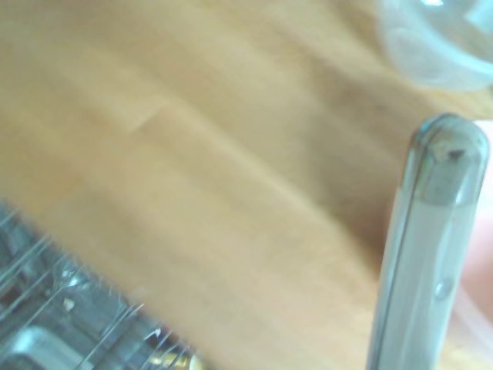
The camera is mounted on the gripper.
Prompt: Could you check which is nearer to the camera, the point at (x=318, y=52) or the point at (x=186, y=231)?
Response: The point at (x=186, y=231)

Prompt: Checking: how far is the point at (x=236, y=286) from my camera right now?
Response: 380 millimetres

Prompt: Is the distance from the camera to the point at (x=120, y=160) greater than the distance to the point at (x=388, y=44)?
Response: No

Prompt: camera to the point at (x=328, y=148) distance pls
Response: 434 millimetres

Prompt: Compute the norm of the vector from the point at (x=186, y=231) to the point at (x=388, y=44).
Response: 301 millimetres

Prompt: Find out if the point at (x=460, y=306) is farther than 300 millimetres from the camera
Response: Yes

